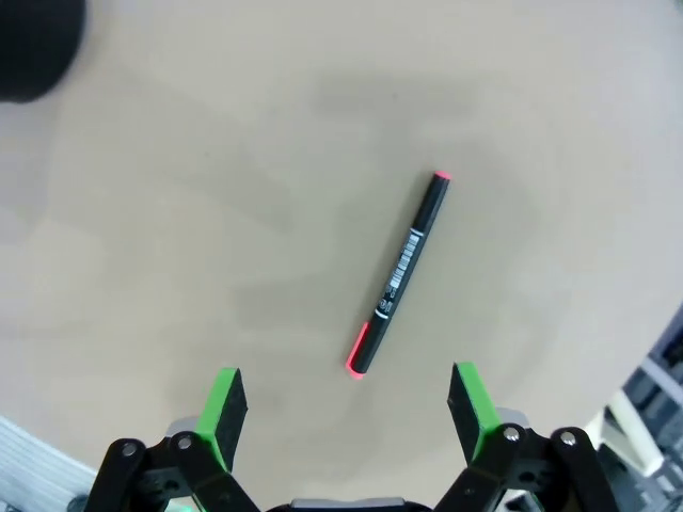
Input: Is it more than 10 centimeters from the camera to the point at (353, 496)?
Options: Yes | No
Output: Yes
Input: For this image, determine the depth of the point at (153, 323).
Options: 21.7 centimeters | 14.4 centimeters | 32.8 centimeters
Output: 21.7 centimeters
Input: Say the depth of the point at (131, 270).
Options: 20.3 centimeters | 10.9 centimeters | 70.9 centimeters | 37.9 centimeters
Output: 20.3 centimeters
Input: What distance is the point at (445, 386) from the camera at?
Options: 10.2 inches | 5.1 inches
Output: 10.2 inches
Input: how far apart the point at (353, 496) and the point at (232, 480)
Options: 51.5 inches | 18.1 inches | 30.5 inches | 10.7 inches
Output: 10.7 inches
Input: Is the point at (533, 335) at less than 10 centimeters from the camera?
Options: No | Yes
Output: No
